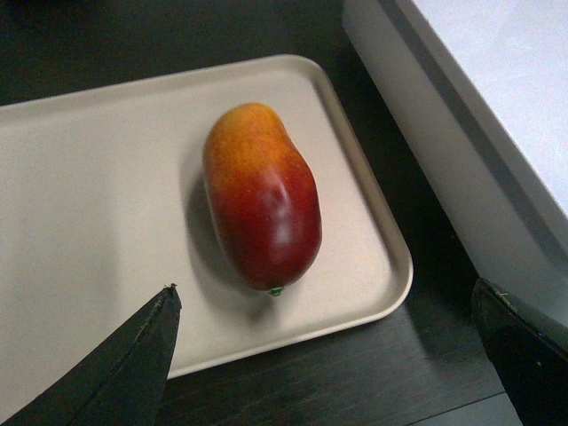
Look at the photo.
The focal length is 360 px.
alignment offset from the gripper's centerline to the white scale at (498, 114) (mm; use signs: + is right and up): (84, 30)
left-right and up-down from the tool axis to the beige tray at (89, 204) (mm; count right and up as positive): (-144, -42)
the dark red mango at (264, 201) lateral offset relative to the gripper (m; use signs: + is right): -0.022
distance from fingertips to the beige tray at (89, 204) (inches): 8.0
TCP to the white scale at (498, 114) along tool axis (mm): 86
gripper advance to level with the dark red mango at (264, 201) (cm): 8.3
